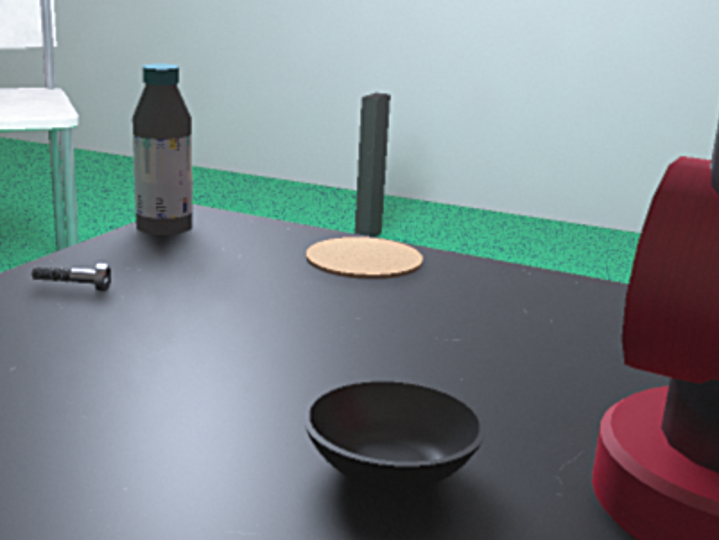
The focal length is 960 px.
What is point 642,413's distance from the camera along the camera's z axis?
46.4cm

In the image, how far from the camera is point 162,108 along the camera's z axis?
0.779m

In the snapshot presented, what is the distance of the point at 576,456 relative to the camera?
492 mm

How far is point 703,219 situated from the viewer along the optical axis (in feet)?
1.289

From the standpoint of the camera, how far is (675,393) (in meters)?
0.433

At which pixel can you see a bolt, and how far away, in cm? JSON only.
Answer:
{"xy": [76, 277], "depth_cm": 67.1}

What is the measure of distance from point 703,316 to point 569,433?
0.476ft

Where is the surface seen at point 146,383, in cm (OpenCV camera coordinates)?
(-12.2, 6.5, 54.2)

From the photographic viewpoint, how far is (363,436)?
0.487 meters

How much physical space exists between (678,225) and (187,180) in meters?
0.497

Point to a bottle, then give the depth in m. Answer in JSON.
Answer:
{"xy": [162, 155], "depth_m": 0.787}

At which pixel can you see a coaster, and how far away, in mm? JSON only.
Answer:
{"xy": [364, 259], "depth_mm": 761}

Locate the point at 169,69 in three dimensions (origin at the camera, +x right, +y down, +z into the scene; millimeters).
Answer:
(-154, -162, 777)

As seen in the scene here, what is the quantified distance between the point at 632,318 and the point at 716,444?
0.214 ft

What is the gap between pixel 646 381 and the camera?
0.583m

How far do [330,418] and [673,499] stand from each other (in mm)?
165

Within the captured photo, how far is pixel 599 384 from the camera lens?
0.574m
